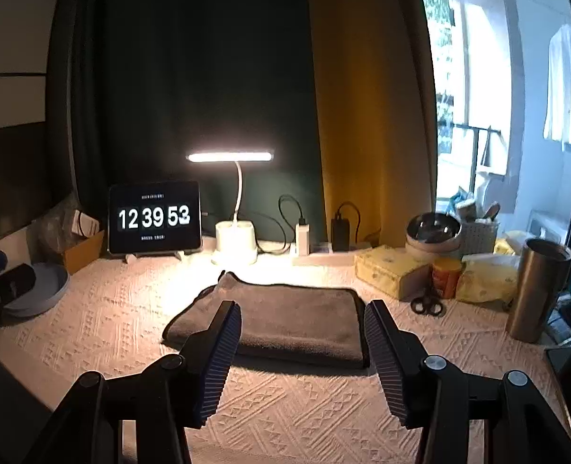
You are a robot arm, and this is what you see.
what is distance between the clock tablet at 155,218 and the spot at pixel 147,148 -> 19.2 centimetres.
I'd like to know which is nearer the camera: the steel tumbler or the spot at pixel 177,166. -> The steel tumbler.
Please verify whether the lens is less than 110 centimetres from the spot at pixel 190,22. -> Yes.
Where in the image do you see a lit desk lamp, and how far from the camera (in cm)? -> 236,242, 67.0 centimetres
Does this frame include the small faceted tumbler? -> No.
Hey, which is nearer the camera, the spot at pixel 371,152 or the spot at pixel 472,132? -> The spot at pixel 371,152.
